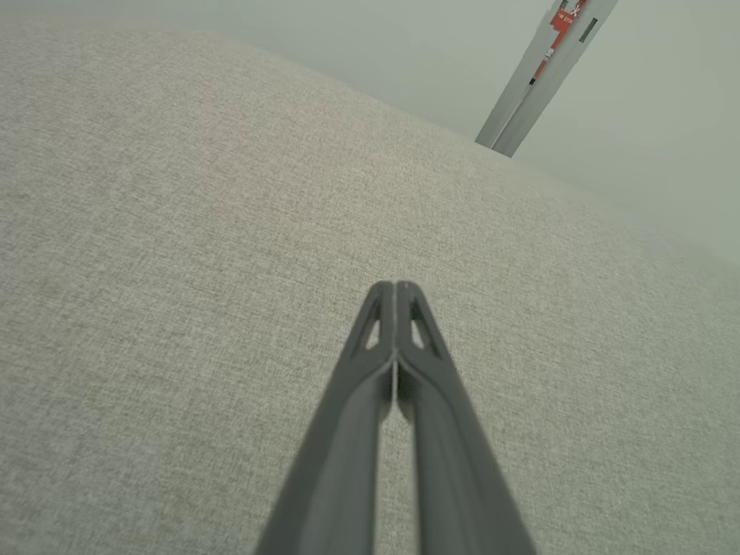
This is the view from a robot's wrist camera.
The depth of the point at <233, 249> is 204 millimetres.
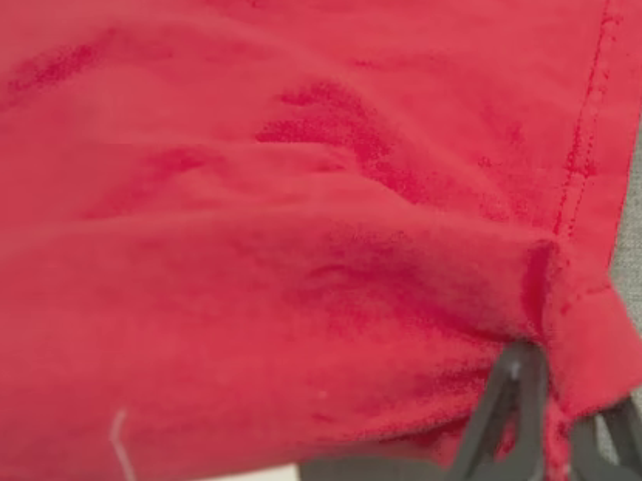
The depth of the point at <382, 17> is 260 millimetres.
